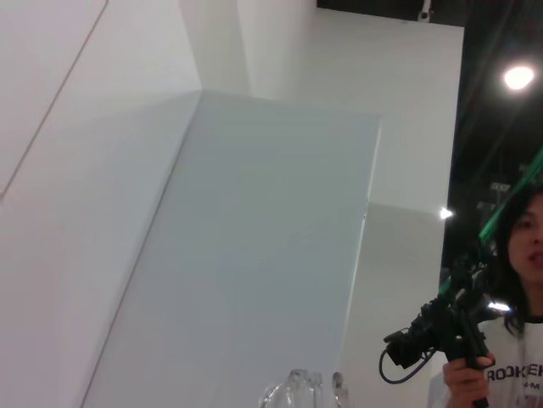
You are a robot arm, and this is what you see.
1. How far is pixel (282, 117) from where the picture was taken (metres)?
Looks like 1.053 m.
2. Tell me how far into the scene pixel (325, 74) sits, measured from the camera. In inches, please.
Somewhere near 91.5 in.
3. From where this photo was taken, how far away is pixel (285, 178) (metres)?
Depth: 0.988 m.
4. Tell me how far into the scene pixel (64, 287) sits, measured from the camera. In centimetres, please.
The camera is 72.0 cm from pixel (64, 287).
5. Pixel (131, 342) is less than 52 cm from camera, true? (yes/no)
No
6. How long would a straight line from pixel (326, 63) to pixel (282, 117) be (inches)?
Around 55.2 in.
